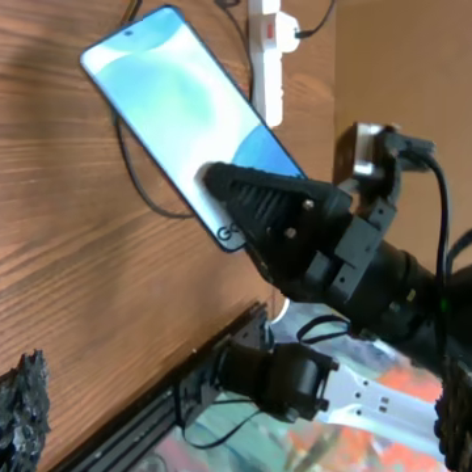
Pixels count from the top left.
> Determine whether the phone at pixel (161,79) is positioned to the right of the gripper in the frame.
No.
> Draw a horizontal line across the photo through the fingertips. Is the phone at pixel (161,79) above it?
Yes.
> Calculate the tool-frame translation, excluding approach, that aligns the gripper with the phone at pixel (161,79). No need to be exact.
Move the gripper 6 centimeters to the left and 4 centimeters up.
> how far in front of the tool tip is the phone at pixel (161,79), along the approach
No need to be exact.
About 22 centimeters, forward only.
